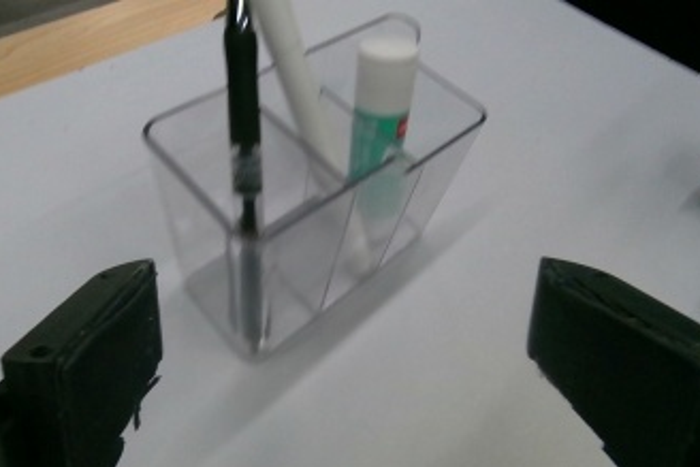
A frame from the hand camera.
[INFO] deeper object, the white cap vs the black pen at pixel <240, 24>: The white cap.
